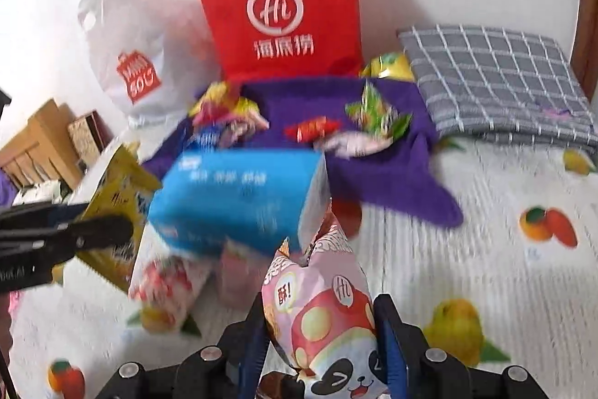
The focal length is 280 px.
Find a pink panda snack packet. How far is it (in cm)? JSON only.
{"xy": [319, 315], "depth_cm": 8.9}
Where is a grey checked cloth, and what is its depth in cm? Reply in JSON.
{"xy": [500, 85], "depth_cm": 32.6}
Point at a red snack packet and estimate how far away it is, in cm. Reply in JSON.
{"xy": [309, 131], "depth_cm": 29.8}
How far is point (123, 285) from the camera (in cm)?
14.9
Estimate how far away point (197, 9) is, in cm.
37.6
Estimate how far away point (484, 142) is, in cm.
31.5
